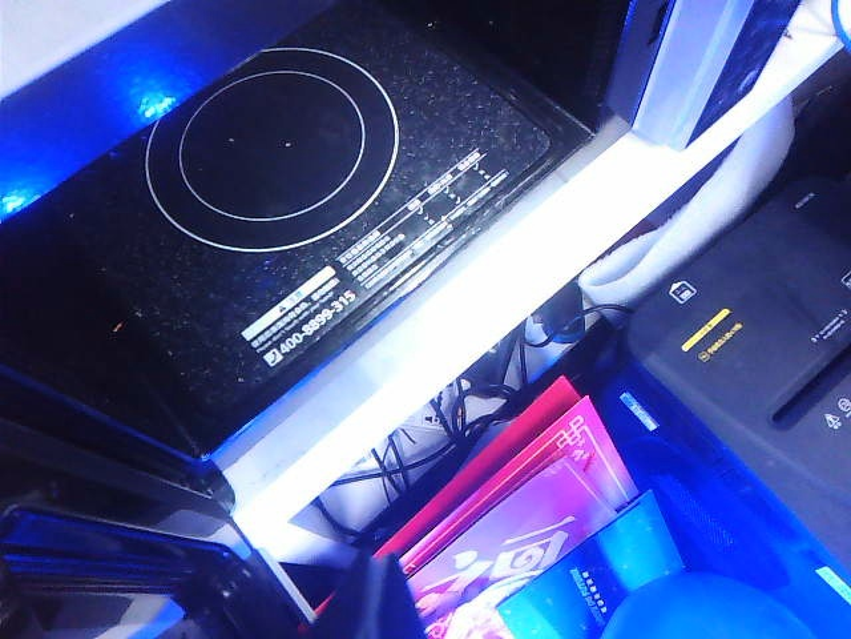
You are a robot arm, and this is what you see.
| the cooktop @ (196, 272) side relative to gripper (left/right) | left |
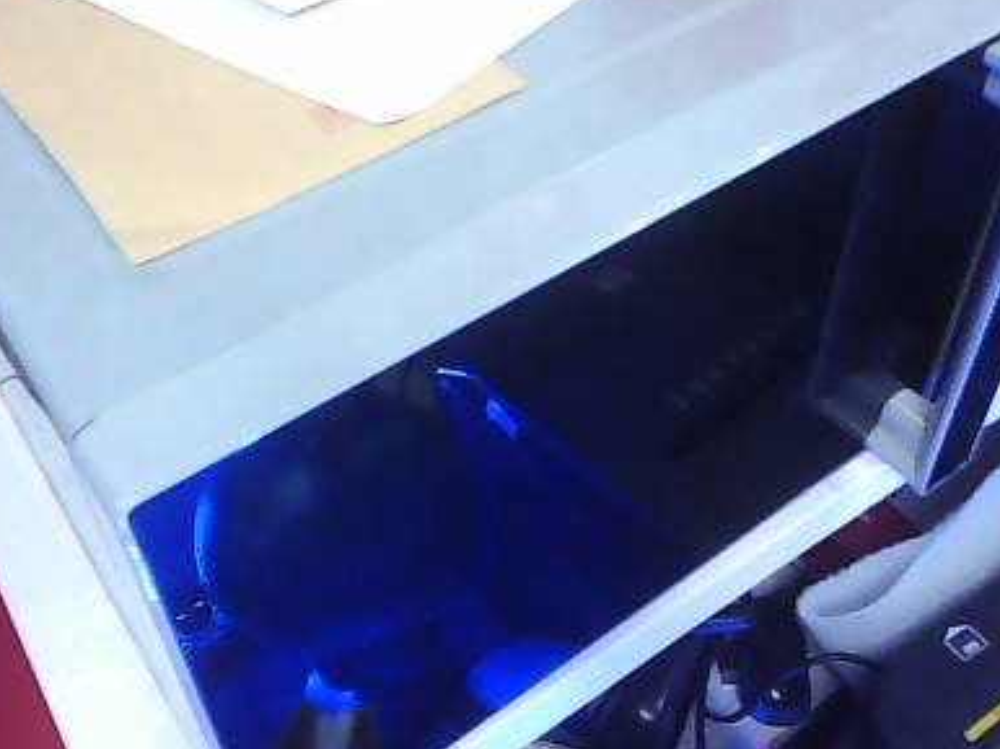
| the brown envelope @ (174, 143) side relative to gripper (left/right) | left |
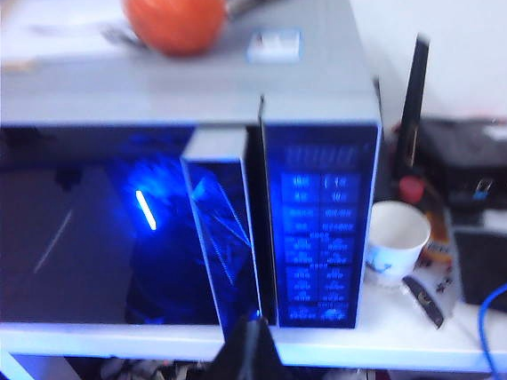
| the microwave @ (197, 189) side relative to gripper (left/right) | left |
